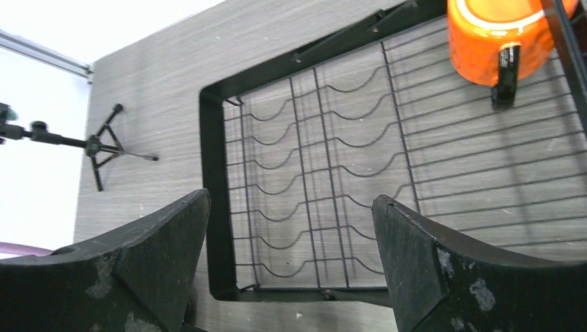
(1) Should someone push the orange mug @ (500, 37) rightward, as the camera sees it, to bring it within the gripper's reach?
Solution: no
(2) For someone behind the camera facing the same way, is the orange mug @ (500, 37) on their left-hand side?
Solution: no
